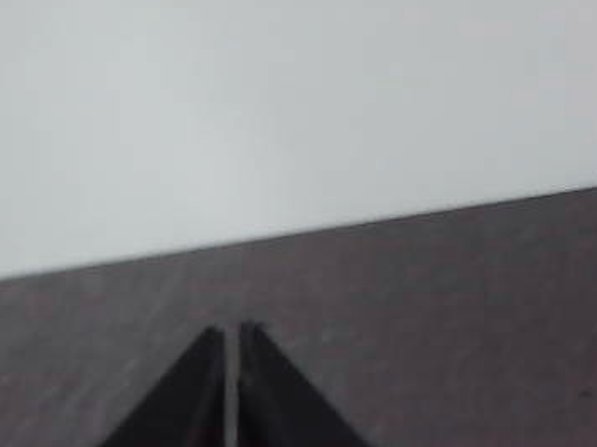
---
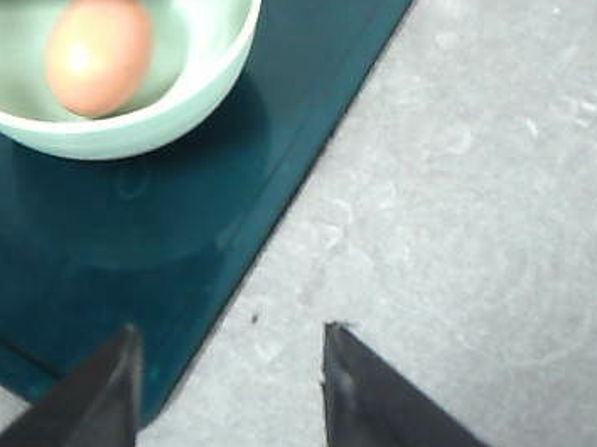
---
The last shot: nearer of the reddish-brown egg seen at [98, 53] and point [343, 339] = point [343, 339]
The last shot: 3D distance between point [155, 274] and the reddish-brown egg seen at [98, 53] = 0.090 m
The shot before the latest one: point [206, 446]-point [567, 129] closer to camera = point [206, 446]
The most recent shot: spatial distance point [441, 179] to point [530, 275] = 0.051 m
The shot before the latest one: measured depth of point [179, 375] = 0.106 m
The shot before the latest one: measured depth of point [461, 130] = 0.727 m
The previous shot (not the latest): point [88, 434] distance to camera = 0.568 m
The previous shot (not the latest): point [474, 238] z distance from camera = 0.705 m
